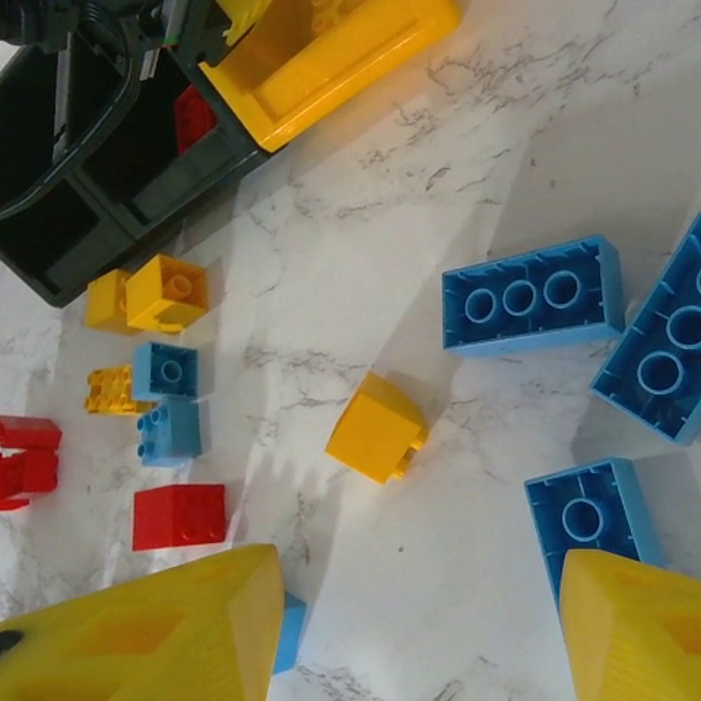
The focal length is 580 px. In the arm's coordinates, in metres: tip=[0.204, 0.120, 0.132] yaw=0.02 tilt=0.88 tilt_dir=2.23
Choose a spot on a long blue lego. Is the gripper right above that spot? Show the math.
Long blue lego: pixel (586, 507)
Spot straight below the gripper: (626, 539)
Error right in the picture ~ -0.012 m
Error up in the picture ~ 0.009 m
Picture right, in the arm's axes = (cos(yaw), sin(yaw)) = (cos(0.02), sin(0.02)) = (1.000, 0.020)
Picture up, in the arm's axes = (-sin(yaw), cos(yaw)) = (-0.020, 1.000)
Move = error right * picture right + error up * picture up = -0.012 * (1.000, 0.020) + 0.009 * (-0.020, 1.000) = (-0.012, 0.009) m
Target = tip + move = (0.204, 0.120) + (-0.012, 0.009) = (0.192, 0.129) m
Length of the move = sqrt((-0.012)**2 + 0.009**2) = 0.015 m
Lined up (within 0.02 m)? 0.015 < 0.02, so yes
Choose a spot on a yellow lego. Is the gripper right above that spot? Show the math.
Yellow lego: pixel (381, 430)
Spot straight below the gripper: (626, 539)
Error right in the picture ~ -0.092 m
Error up in the picture ~ 0.039 m
Picture right, in the arm's axes = (cos(yaw), sin(yaw)) = (cos(0.02), sin(0.02)) = (1.000, 0.020)
Picture up, in the arm's axes = (-sin(yaw), cos(yaw)) = (-0.020, 1.000)
Move = error right * picture right + error up * picture up = -0.092 * (1.000, 0.020) + 0.039 * (-0.020, 1.000) = (-0.093, 0.037) m
Target = tip + move = (0.204, 0.120) + (-0.093, 0.037) = (0.111, 0.157) m
Length of the move = sqrt((-0.093)**2 + 0.037**2) = 0.100 m
Lined up (within 0.02 m)? 0.100 >= 0.02, so no
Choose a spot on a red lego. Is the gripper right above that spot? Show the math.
Red lego: pixel (177, 514)
Spot straight below the gripper: (626, 539)
Error right in the picture ~ -0.221 m
Error up in the picture ~ 0.003 m
Picture right, in the arm's axes = (cos(yaw), sin(yaw)) = (cos(0.02), sin(0.02)) = (1.000, 0.020)
Picture up, in the arm's axes = (-sin(yaw), cos(yaw)) = (-0.020, 1.000)
Move = error right * picture right + error up * picture up = -0.221 * (1.000, 0.020) + 0.003 * (-0.020, 1.000) = (-0.221, -0.001) m
Target = tip + move = (0.204, 0.120) + (-0.221, -0.001) = (-0.017, 0.119) m
Length of the move = sqrt((-0.221)**2 + (-0.001)**2) = 0.221 m
Lined up (within 0.02 m)? 0.221 >= 0.02, so no
